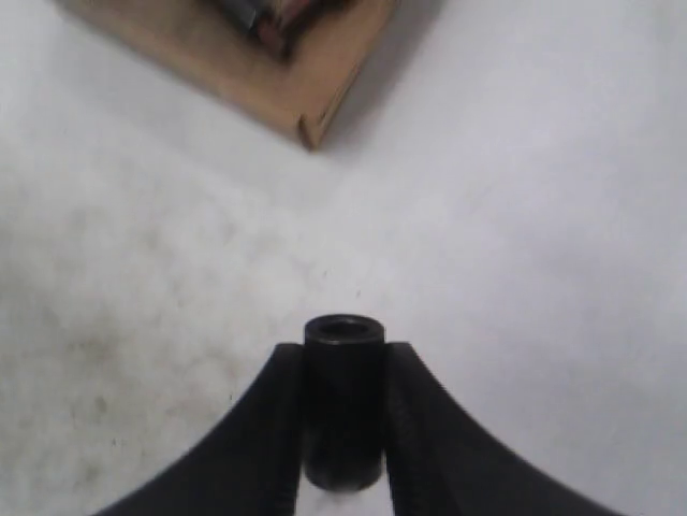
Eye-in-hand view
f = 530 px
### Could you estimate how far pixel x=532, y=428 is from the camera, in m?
0.239

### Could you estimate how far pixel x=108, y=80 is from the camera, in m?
0.267

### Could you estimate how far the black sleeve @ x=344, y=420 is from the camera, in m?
0.106

